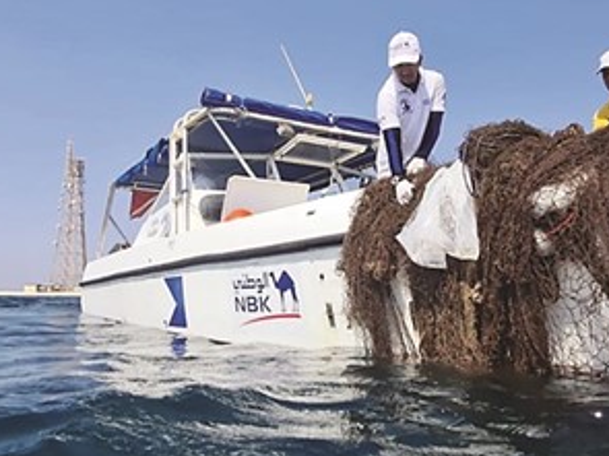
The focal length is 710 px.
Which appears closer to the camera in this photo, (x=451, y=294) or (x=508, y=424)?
(x=508, y=424)

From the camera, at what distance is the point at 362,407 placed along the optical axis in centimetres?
302

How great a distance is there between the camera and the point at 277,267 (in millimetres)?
5404

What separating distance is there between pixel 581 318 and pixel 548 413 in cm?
87

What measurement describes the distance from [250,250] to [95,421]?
300cm

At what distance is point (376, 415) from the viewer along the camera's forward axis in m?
2.86

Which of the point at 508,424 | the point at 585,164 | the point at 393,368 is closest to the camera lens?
the point at 508,424

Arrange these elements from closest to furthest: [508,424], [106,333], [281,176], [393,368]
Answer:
[508,424] < [393,368] < [106,333] < [281,176]

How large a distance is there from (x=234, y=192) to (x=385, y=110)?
248cm

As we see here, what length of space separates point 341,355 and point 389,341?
0.39m

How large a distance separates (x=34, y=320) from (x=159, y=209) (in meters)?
4.27

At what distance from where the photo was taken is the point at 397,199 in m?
4.35

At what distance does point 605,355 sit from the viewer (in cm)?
344

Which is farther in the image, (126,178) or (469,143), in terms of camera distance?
(126,178)

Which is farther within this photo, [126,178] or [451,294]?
[126,178]

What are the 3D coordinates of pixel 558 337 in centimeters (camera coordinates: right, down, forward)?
(125, 54, 357)

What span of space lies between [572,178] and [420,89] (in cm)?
189

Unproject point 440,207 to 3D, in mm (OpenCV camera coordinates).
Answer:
(717, -107, 3805)

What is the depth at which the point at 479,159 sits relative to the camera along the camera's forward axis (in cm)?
387

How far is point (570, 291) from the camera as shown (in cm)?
350

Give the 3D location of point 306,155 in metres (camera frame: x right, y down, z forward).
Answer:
(0.02, -0.94, 9.29)

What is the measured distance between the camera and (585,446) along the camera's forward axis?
2.32 metres

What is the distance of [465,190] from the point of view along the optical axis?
12.3 feet
